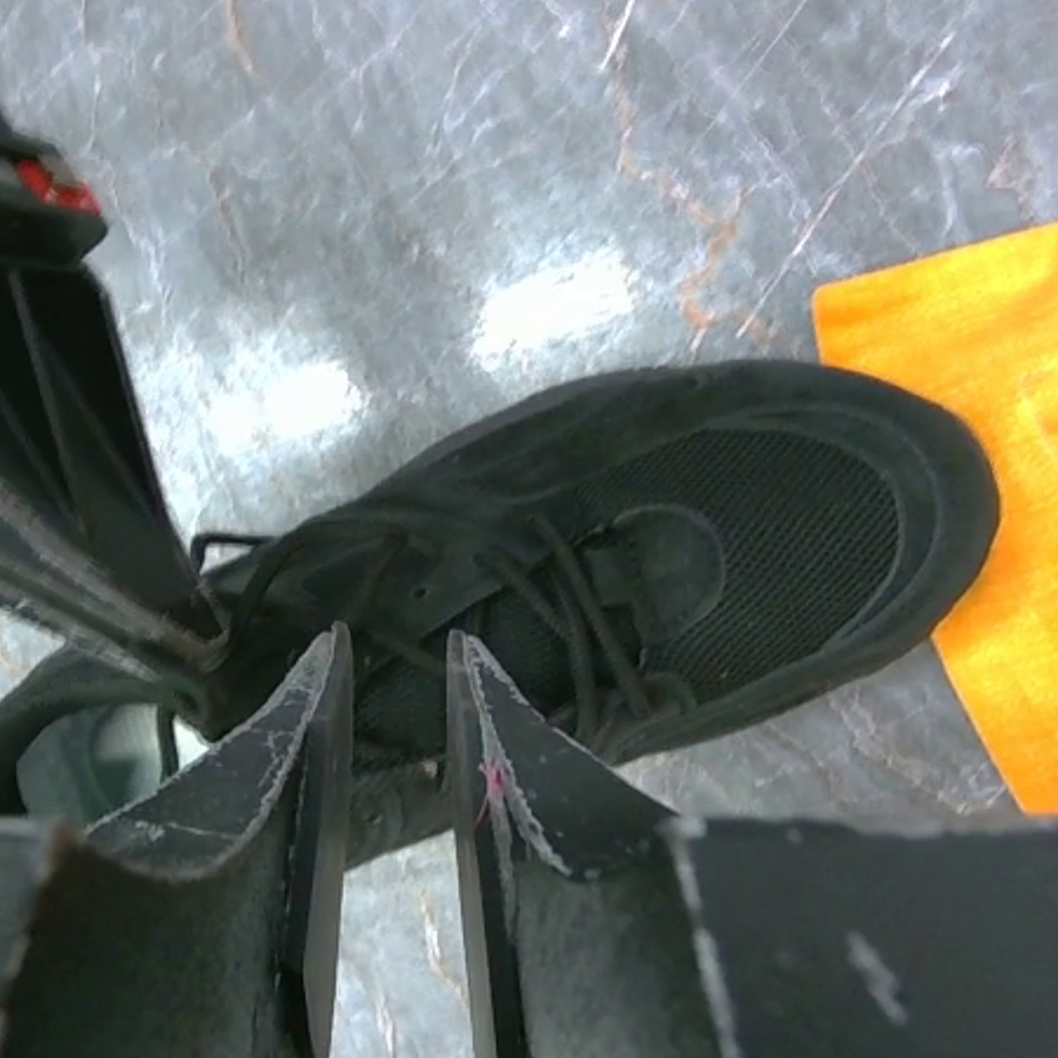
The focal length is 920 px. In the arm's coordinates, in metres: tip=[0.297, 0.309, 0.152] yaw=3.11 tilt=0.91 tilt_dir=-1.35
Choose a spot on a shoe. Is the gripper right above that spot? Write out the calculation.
Shoe: pixel (685, 551)
Going straight down, the gripper lands at: (477, 625)
Offset right in the image ≈ 0.044 m
Offset up in the image ≈ 0.015 m
Image right, in the arm's axes = (cos(yaw), sin(yaw)) = (cos(3.11), sin(3.11)) = (-1.000, 0.032)
Image up, in the arm's axes = (-sin(yaw), cos(yaw)) = (-0.032, -1.000)
Move = offset right × image right + offset up × image up = 0.044 × (-1.000, 0.032) + 0.015 × (-0.032, -1.000) = (-0.044, -0.014) m
Goal = tip + move = (0.297, 0.309) + (-0.044, -0.014) = (0.253, 0.295) m
Distance to move = √((-0.044)² + (-0.014)²) = 0.046 m
Lined up (within 0.02 m)? 0.046 ≥ 0.02, so no
